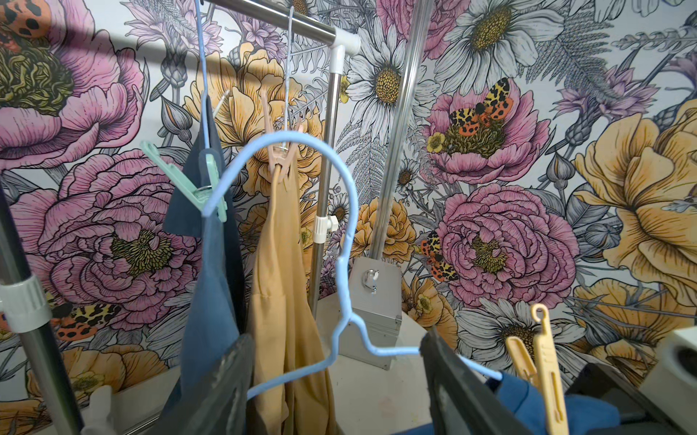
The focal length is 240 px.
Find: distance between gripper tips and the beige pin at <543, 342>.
around 16.7 cm
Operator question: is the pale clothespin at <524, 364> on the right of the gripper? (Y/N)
Y
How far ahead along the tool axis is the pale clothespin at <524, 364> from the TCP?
around 5.5 cm
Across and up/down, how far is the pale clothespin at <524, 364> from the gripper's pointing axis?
right 14.1 cm and down 9.6 cm
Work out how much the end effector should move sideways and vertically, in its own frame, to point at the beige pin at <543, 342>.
right 14.3 cm and down 6.8 cm
